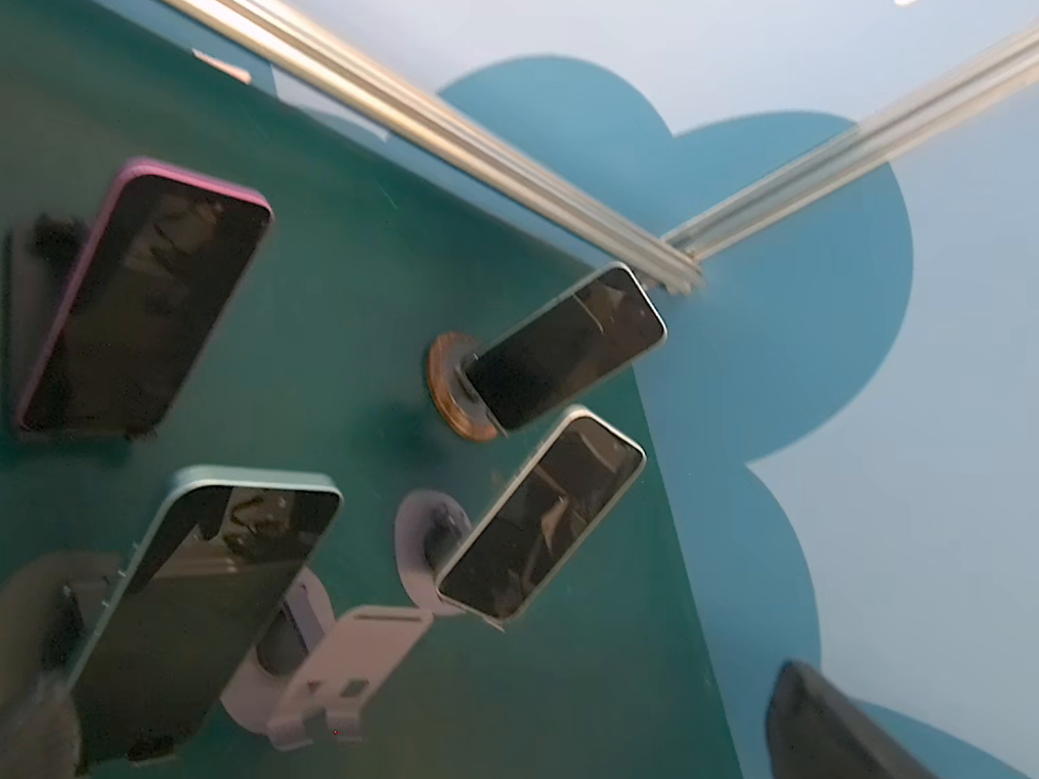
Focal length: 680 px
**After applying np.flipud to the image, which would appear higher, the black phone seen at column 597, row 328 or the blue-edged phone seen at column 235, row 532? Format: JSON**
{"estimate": "the blue-edged phone"}

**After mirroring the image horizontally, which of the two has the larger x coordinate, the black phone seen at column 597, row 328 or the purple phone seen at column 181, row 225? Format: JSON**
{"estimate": "the purple phone"}

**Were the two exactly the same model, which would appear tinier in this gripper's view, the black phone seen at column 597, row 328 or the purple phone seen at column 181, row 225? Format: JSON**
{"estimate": "the black phone"}

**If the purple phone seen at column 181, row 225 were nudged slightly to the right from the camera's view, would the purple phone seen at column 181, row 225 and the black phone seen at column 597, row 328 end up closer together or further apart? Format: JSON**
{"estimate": "closer together"}

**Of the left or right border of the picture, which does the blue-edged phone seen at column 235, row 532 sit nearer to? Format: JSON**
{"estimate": "left"}

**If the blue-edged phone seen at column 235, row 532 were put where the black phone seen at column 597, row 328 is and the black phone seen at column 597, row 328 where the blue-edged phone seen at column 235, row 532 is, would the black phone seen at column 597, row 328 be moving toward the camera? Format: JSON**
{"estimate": "yes"}

